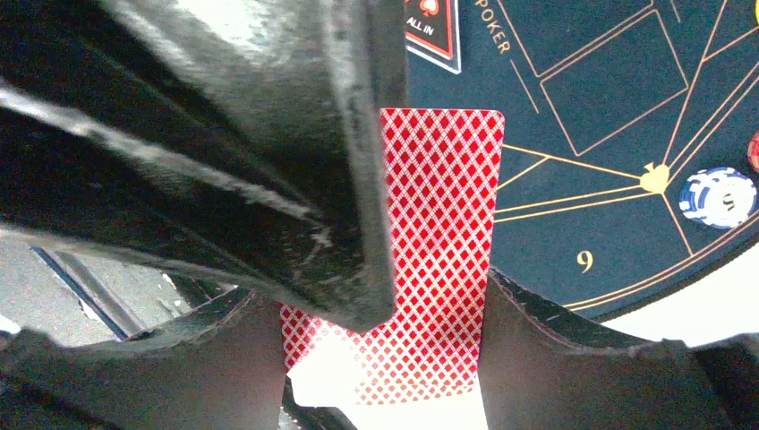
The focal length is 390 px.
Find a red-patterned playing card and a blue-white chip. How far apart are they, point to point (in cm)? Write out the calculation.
Red-patterned playing card: at (433, 190), depth ≈ 10.6 cm
Blue-white chip: at (718, 194), depth ≈ 27.0 cm
Gap across the image ≈ 22.4 cm
Depth gap = 27.0 − 10.6 = 16.4 cm
Straight-line distance = √(gap across the image² + depth gap²) = √(22.4² + 16.4²) = 27.8 cm
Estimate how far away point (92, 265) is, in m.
0.284
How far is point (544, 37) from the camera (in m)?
0.256
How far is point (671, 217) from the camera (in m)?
0.286
